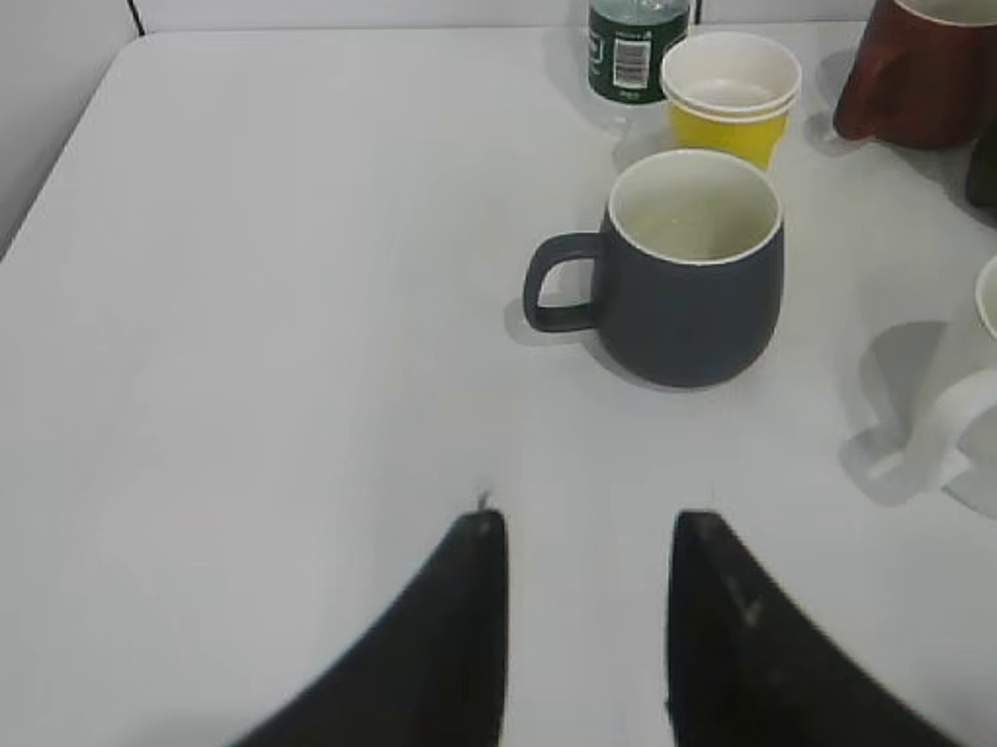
- TCP lateral offset to the gray cup at [691, 270]: 4.7 cm right
- fingertip advance needed to reach the gray cup at [691, 270]: 27.1 cm
